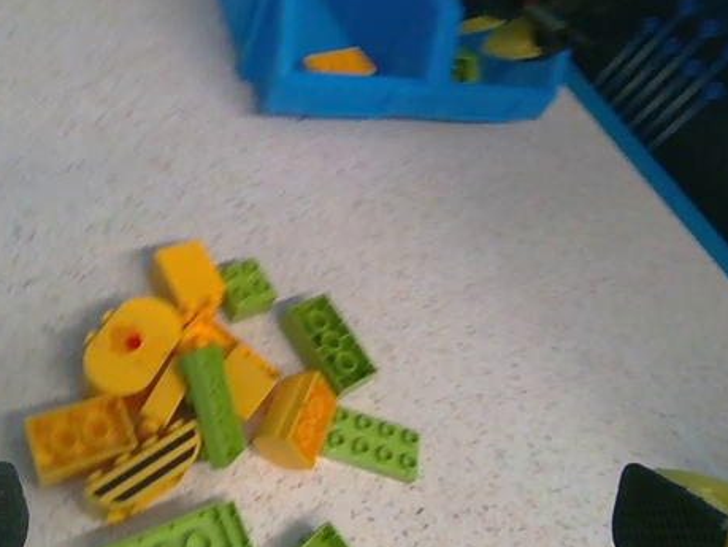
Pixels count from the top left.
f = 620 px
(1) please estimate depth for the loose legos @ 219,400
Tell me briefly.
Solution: Around 34.0 cm.
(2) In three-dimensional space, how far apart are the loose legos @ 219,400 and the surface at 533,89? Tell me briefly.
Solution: Roughly 44.1 cm.
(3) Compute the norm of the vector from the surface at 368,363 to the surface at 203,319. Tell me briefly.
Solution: Looks like 10.8 cm.
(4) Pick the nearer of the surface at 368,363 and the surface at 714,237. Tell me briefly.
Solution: The surface at 368,363 is closer to the camera.
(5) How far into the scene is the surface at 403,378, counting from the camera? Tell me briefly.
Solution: Roughly 43.1 cm.
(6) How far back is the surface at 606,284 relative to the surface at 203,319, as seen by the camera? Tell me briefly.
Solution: That's about 21.0 cm.
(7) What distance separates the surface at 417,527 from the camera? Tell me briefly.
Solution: 37.4 cm.
